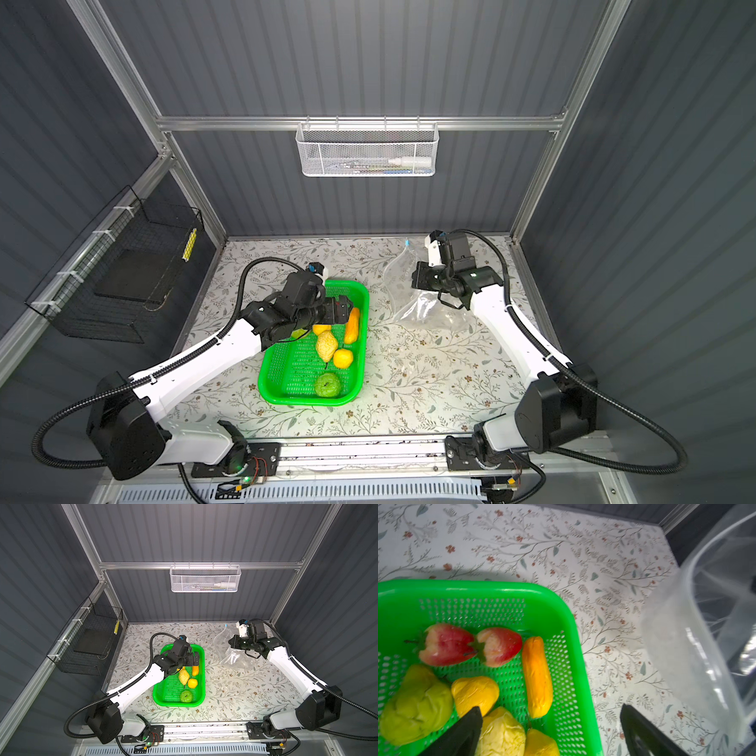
the green basket at (479,585) distance from fingertips: 16.7 cm
the orange elongated fruit at (537,677) depth value: 22.8 cm
gripper lateral delta to the orange elongated fruit at (537,677): 2.1 cm left
